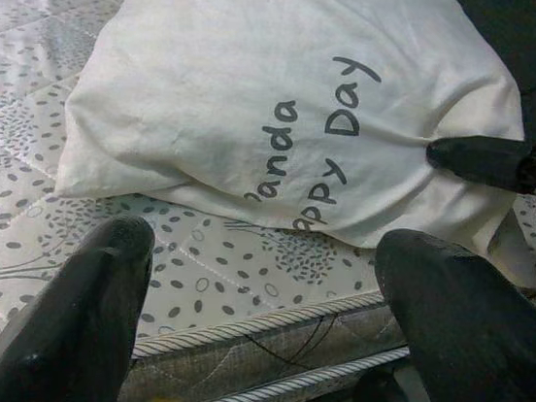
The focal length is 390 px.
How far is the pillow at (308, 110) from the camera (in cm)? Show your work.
Actual size ≈ 31.6 cm
Edges: (67, 101), (521, 119)
Apparent size = √((521 − 67)² + (119 − 101)²) = 454 px
Distance = focal length × actual size ÷ apparent size = 390 × 31.6 ÷ 454 = 27.1 cm
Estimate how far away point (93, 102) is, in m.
0.275
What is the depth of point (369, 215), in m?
0.297
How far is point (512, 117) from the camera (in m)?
0.266
